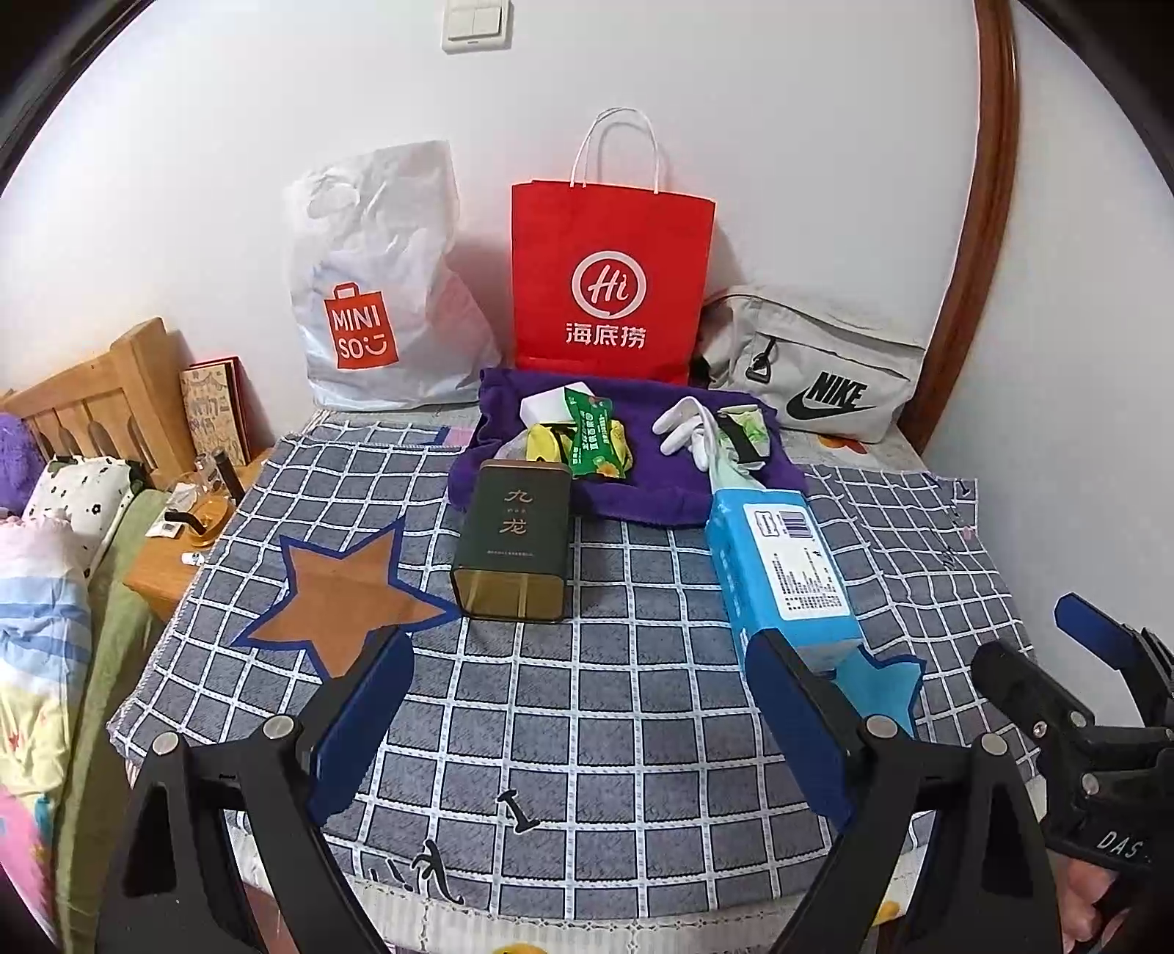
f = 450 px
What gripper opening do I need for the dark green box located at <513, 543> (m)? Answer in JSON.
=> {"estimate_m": 0.077}
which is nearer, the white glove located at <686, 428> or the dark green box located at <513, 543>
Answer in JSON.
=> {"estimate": "dark green box"}
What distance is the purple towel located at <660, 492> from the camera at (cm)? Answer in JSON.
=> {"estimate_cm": 39.5}
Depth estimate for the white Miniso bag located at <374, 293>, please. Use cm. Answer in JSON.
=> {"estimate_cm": 39.1}
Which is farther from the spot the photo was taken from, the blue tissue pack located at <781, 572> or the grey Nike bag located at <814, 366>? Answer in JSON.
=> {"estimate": "grey Nike bag"}
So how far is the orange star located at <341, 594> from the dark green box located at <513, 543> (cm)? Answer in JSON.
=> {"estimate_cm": 16.0}
